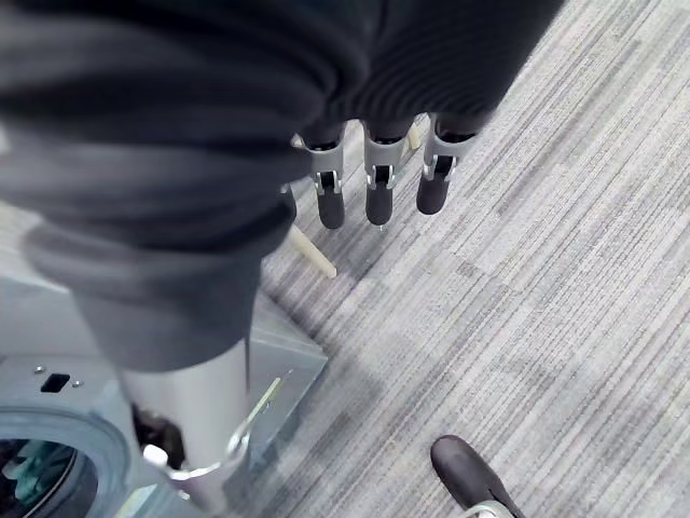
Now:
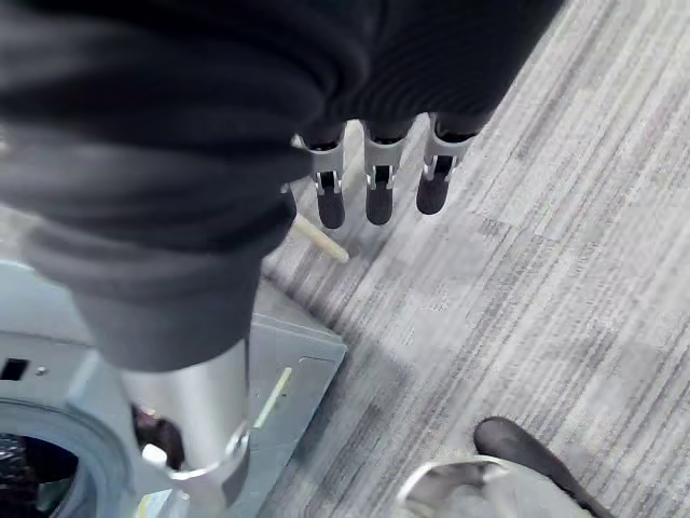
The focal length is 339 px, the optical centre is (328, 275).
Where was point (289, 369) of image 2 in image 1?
[278, 379]
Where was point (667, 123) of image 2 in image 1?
[621, 210]
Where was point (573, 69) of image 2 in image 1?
[555, 143]
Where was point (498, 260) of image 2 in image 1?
[470, 300]
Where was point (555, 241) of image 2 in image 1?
[518, 292]
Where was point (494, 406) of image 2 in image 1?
[450, 425]
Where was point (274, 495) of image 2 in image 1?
hidden
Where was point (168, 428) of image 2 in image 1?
on the gripper
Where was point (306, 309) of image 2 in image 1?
[289, 315]
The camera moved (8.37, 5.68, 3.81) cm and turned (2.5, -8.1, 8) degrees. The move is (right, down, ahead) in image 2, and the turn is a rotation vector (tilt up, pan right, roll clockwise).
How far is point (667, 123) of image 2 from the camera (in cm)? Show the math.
Match in image 1: (621, 210)
Lens distortion: small
Corrected for the turn = (621, 210) rotated by (-2.5, 8.1, -8) degrees = (699, 168)
Shift in y = 168 − 123 = 45 px
Pixels from centre = 168 − 275 = -107 px
Depth = (focal length × move down − pixels from centre × move ahead) ÷ shift = (339 × 5.68 − (-107) × 3.81) ÷ 45 = (1925.52 − (-407.67)) ÷ 45 = 2333.19 ÷ 45 = 51.8 cm
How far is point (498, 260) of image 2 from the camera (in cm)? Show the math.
Match in image 1: (470, 300)
Lens distortion: small
Corrected for the turn = (470, 300) rotated by (-2.5, 8.1, -8) degrees = (534, 292)
Shift in x = 534 − 498 = 36 px
Pixels from centre = 534 − 328 = 206 px
Depth = (focal length × move right − pixels from centre × move ahead) ÷ shift = (339 × 8.37 − 206 × 3.81) ÷ 36 = (2837.43 − 784.86) ÷ 36 = 2052.57 ÷ 36 = 57.0 cm
